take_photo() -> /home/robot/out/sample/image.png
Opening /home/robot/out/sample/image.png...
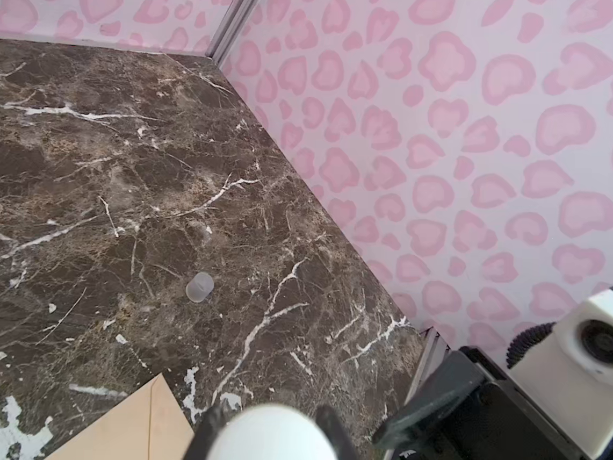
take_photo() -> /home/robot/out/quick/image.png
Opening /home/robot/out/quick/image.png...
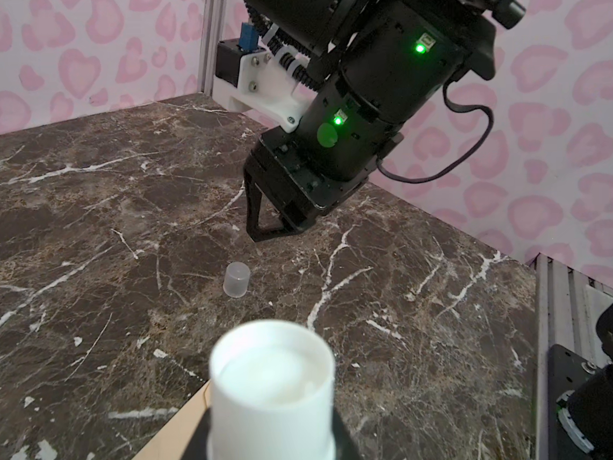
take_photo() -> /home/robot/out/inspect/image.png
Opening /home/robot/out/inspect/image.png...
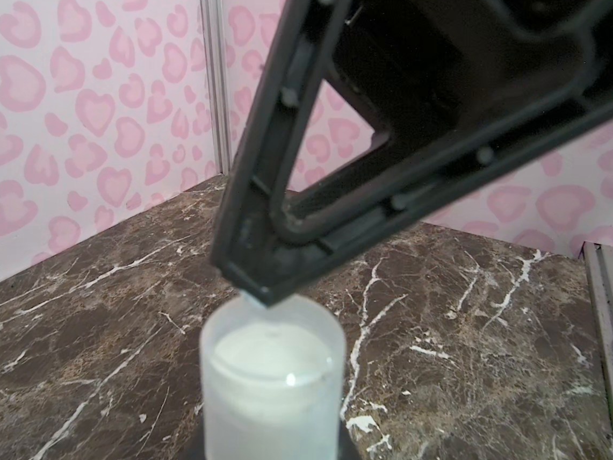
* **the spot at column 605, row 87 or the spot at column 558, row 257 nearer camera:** The spot at column 605, row 87
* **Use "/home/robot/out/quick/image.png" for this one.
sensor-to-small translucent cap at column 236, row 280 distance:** 36.2 cm
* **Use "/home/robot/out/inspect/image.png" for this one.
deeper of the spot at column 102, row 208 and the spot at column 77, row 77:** The spot at column 102, row 208
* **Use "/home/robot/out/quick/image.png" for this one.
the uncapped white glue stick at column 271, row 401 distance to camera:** 6.0 cm
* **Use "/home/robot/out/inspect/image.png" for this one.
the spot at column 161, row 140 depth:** 72.7 cm
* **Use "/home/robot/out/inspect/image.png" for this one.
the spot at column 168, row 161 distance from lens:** 75.6 cm
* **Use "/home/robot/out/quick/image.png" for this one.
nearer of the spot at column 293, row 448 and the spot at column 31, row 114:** The spot at column 293, row 448
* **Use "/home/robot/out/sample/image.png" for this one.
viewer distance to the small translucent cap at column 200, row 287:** 40.9 cm
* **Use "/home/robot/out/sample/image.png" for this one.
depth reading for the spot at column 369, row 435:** 49.5 cm
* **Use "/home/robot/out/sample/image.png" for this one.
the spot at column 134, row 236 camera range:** 40.8 cm
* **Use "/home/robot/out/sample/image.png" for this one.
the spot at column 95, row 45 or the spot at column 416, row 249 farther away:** The spot at column 416, row 249
